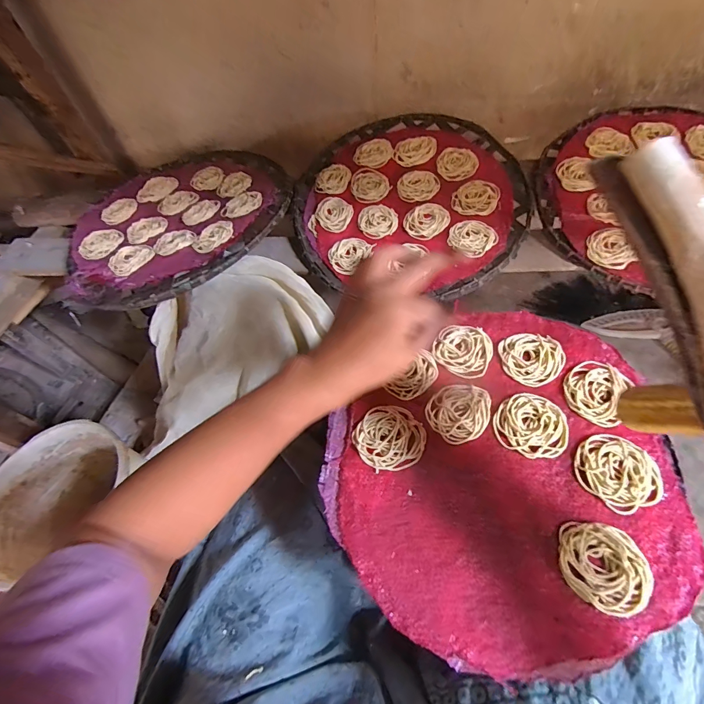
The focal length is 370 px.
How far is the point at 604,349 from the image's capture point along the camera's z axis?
16.39 inches

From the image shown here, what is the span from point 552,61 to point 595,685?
976 millimetres

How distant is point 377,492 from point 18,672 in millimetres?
260

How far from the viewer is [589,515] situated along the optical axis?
0.328 m

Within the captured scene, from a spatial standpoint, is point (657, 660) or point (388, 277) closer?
point (388, 277)

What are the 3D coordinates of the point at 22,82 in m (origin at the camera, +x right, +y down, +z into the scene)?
(-0.683, -0.560, 0.762)

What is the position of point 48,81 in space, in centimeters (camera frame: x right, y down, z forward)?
(-68.3, -60.7, 82.6)

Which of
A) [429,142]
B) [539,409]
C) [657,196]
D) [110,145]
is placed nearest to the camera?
[657,196]

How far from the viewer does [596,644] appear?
0.274 meters

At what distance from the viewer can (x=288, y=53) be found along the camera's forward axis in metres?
0.776

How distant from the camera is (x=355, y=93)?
815 millimetres

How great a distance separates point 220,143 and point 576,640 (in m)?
1.139

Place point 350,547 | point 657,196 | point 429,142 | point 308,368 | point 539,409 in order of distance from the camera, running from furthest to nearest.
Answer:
1. point 429,142
2. point 539,409
3. point 350,547
4. point 308,368
5. point 657,196

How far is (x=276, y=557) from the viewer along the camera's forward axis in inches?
17.12

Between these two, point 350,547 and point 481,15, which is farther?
point 481,15

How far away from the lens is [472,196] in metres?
0.622

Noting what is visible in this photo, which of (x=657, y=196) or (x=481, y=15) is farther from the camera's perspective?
(x=481, y=15)

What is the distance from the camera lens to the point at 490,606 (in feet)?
0.974

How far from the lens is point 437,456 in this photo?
37.4 centimetres

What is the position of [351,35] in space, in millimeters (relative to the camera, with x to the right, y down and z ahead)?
(-1, -633, 736)

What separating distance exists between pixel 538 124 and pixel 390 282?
30.63 inches

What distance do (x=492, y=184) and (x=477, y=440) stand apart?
462 millimetres

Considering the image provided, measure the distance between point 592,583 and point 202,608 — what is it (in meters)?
0.395
